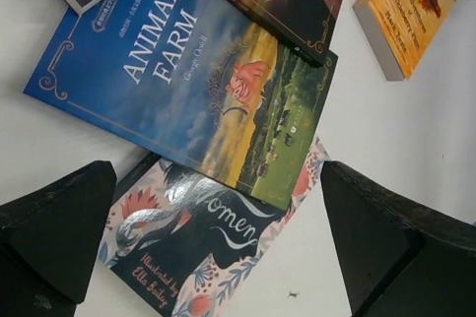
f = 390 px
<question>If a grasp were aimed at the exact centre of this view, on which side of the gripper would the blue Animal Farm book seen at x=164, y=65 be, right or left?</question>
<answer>left</answer>
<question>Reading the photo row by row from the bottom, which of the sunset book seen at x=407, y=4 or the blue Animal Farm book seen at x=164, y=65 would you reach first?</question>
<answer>the blue Animal Farm book</answer>
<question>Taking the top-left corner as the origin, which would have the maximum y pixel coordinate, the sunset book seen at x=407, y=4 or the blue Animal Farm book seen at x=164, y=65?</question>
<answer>the blue Animal Farm book</answer>
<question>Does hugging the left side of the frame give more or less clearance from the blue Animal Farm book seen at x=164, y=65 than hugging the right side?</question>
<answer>less</answer>
